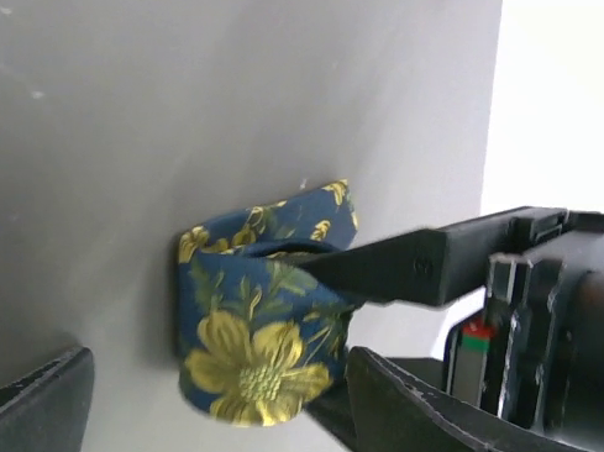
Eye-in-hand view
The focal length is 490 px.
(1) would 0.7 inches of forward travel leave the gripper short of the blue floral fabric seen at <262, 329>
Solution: No.
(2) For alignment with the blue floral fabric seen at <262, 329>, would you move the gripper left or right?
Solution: For the blue floral fabric seen at <262, 329>, it's right.
